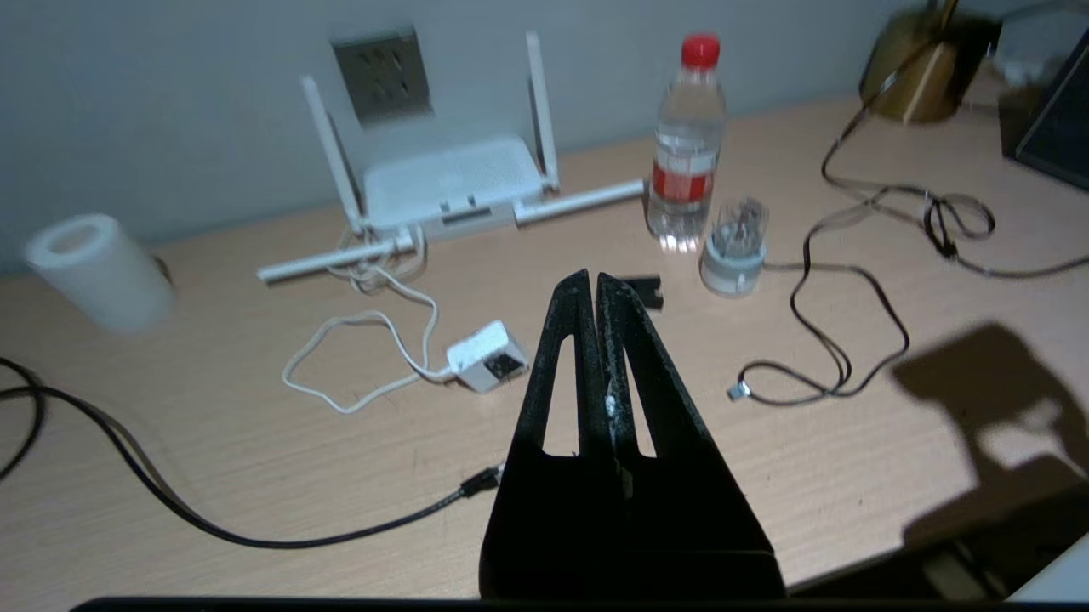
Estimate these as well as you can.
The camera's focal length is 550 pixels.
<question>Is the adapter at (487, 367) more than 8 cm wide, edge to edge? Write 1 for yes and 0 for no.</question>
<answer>0</answer>
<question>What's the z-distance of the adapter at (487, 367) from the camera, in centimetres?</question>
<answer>48.7 cm.</answer>
